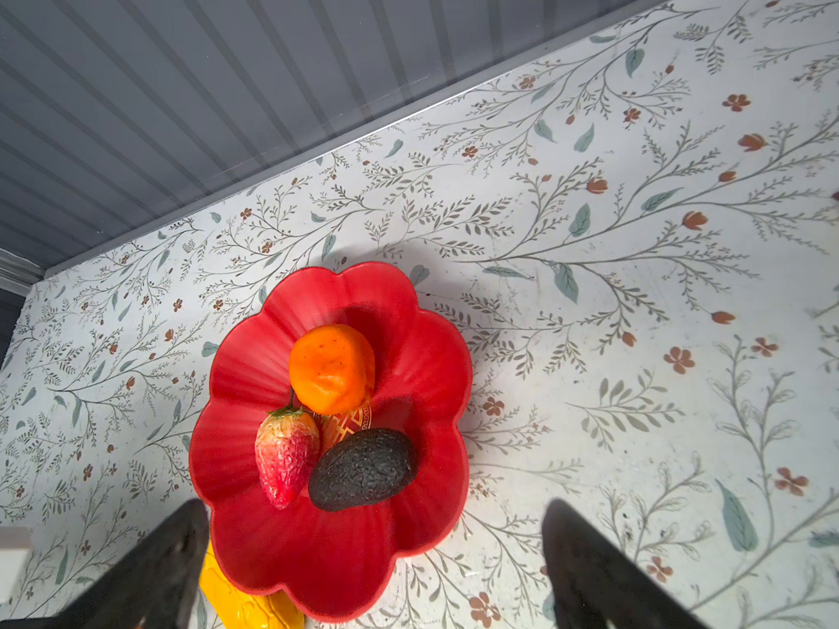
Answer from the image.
What's the hand-relative offset to the red flower-shaped fruit bowl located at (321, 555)?
a. right by 3.9 centimetres, down by 18.3 centimetres and forward by 10.3 centimetres
b. left by 3.9 centimetres, up by 18.3 centimetres and forward by 10.3 centimetres
c. left by 3.9 centimetres, down by 18.3 centimetres and forward by 10.3 centimetres
d. right by 3.9 centimetres, up by 18.3 centimetres and forward by 10.3 centimetres
Answer:
c.
Relative to the gripper's current aim, how far over and up or down is the yellow oblong fruit located at (260, 620)?
a. right by 8.0 centimetres and down by 20.9 centimetres
b. right by 8.0 centimetres and up by 20.9 centimetres
c. left by 8.0 centimetres and down by 20.9 centimetres
d. left by 8.0 centimetres and up by 20.9 centimetres
Answer:
c.
Forward gap along the gripper's axis between gripper tips and the yellow oblong fruit located at (260, 620)?
a. 7.6 centimetres
b. 1.1 centimetres
c. 4.0 centimetres
d. 2.1 centimetres
Answer:
a.
gripper pushed 9 centimetres where it points... still short of the dark avocado?
a. No
b. Yes
Answer:
b.
Does the ray from the fingers go within 5 centimetres of the dark avocado?
a. No
b. Yes
Answer:
a.
